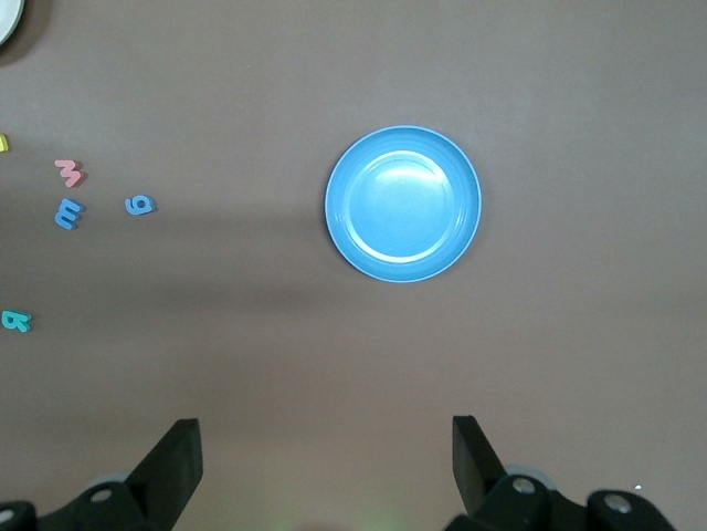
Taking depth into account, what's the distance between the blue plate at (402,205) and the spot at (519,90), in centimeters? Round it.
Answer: Straight line: 20 cm.
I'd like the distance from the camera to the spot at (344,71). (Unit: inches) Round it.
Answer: The spot at (344,71) sits about 21 in away.
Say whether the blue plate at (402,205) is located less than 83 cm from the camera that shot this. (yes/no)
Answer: yes
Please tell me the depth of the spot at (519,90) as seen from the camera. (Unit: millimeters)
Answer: Looks like 533 mm.
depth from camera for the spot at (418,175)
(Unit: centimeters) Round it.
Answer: Its depth is about 55 cm.
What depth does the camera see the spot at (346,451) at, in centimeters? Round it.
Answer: 64 cm, roughly.
